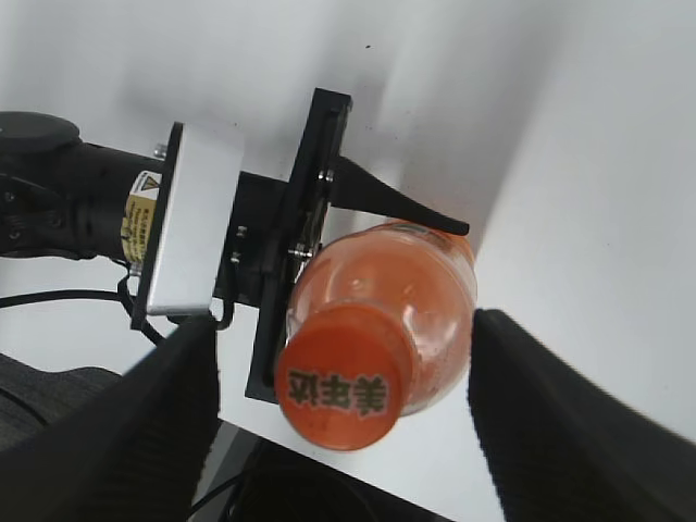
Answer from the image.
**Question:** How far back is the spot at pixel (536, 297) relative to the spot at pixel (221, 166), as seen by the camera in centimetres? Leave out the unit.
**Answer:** 14.9

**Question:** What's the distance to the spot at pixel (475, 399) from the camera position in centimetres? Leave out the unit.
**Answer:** 11.5

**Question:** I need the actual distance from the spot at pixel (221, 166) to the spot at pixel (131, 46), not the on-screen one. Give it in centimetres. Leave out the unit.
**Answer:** 25.9

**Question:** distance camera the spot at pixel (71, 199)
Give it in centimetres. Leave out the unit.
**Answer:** 25.0

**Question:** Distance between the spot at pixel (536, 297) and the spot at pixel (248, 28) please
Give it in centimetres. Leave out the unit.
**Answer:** 25.9

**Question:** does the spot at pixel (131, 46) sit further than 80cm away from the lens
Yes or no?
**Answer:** no

